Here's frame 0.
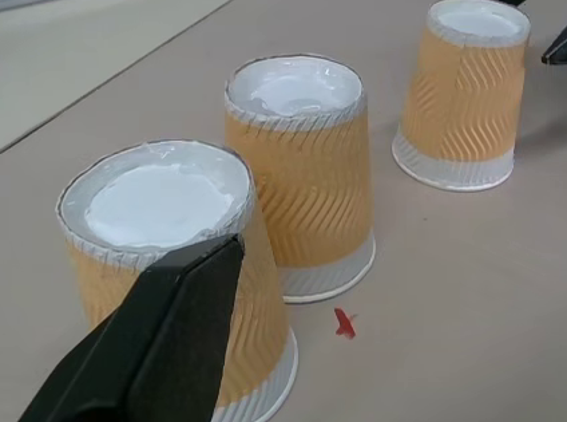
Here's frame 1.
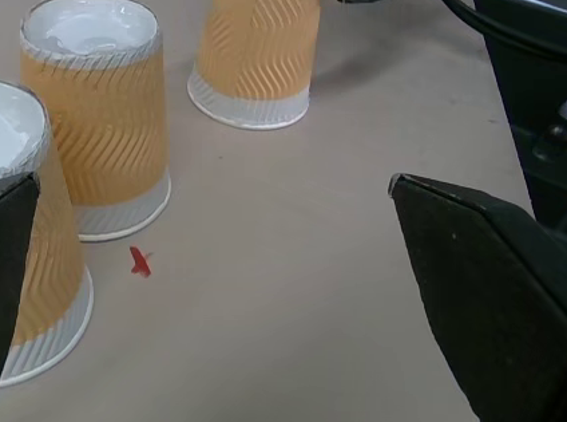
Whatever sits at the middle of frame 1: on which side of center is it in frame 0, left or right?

Right.

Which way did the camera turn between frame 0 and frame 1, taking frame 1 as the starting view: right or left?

Left.

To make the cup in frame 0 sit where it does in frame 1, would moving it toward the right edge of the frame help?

No.

